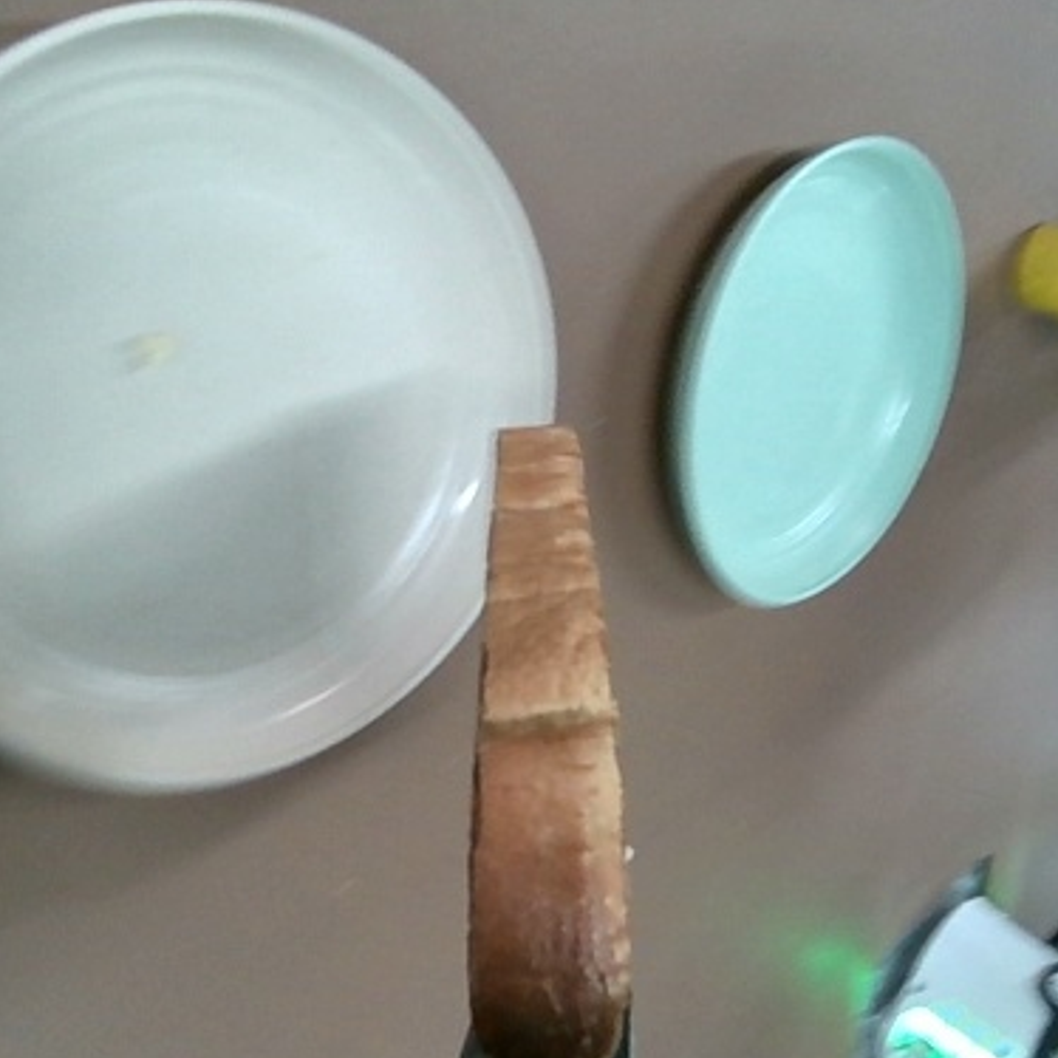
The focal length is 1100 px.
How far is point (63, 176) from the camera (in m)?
0.252
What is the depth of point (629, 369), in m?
0.428
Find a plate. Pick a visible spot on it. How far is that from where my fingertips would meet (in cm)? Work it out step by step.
Where the fingertips would meet: pixel (551, 1045), depth ~ 16.4 cm
Plate: pixel (179, 321), depth ~ 27.3 cm
Forward = object depth - fingertip depth = 27.3 - 16.4 = 10.9 cm
Right of the fingertips ~ -10.0 cm
Down from the fingertips ~ -14.0 cm
Straight-line distance = sqrt(forward**2 + right**2 + down**2) = sqrt(10.9**2 + (-10.0)**2 + (-14.0)**2) = 20.4 cm
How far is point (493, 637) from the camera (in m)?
0.152
